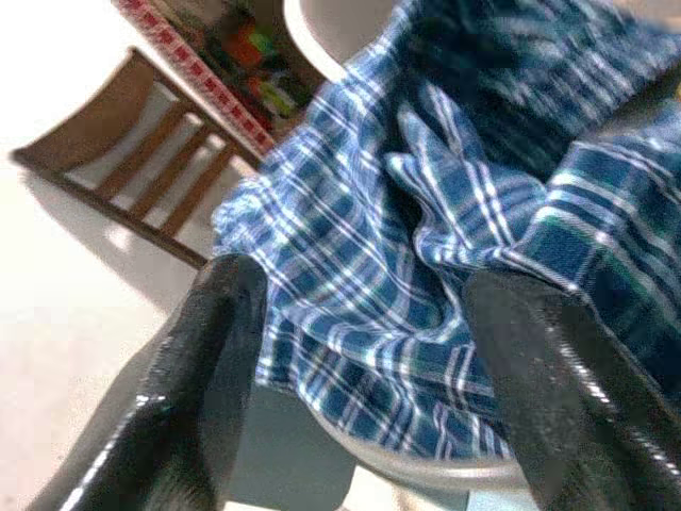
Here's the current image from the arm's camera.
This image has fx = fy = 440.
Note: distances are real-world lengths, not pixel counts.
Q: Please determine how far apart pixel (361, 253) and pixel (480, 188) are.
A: 2.5 inches.
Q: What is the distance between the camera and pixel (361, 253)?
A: 7.2 inches.
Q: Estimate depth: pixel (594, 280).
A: 3.7 inches.
